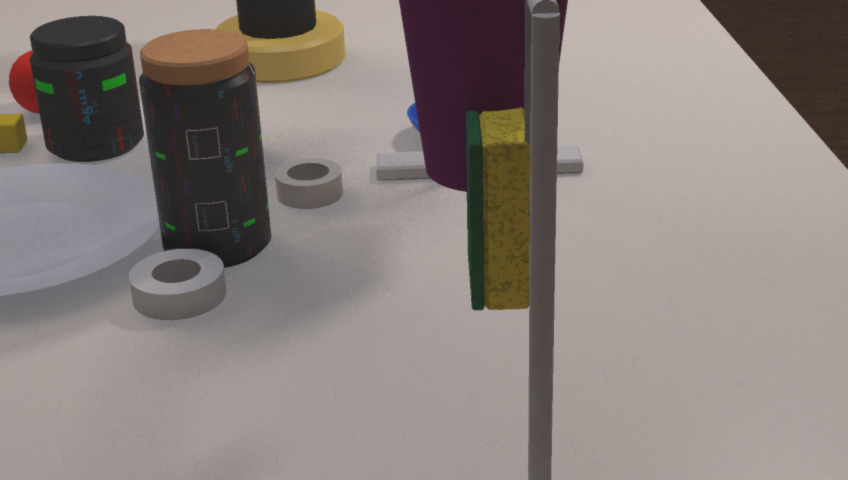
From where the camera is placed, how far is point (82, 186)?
97.9 centimetres

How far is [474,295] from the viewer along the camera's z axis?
1.953 feet

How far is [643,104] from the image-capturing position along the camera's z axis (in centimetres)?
111.7

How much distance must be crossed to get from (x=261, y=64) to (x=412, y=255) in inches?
14.53

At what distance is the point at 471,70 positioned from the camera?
0.582 m

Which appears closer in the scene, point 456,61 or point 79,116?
point 456,61

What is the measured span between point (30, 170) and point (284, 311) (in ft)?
0.965

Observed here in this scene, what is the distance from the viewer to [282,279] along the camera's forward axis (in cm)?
86.3

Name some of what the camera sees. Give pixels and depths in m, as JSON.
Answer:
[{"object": "jar", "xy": [86, 88], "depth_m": 1.011}]

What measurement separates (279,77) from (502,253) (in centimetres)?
64.4

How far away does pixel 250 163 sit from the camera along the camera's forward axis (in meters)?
0.855

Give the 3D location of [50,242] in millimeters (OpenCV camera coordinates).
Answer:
(-266, 2, 913)

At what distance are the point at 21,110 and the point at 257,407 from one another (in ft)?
1.772

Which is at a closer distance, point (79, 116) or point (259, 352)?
point (259, 352)

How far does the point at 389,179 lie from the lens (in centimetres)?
99.5

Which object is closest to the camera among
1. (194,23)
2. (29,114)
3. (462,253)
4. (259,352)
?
(259,352)

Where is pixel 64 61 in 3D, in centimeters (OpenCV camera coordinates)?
(-28.1, -14.0, 100.4)

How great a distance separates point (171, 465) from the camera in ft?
2.255
